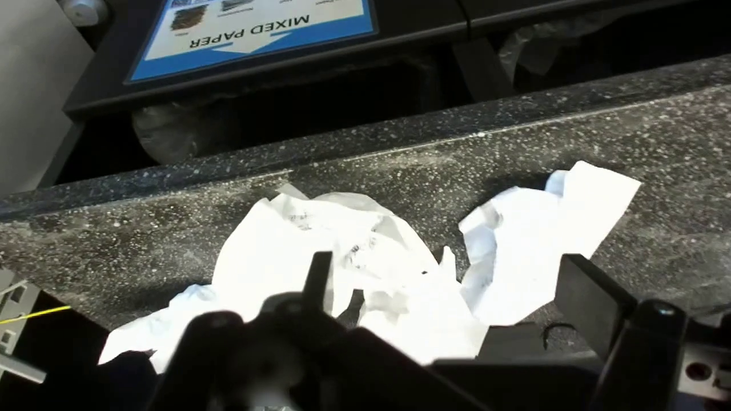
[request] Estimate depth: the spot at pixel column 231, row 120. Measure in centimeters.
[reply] 58.0 centimeters.
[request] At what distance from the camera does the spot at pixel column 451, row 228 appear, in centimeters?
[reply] 39.3 centimeters.
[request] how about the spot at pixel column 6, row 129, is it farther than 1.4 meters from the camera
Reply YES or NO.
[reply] NO.
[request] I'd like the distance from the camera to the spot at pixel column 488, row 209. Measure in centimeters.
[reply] 35.1 centimeters.
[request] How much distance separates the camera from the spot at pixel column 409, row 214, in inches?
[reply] 14.7 inches.
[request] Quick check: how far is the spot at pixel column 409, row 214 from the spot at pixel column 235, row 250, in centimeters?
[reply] 15.0 centimeters.
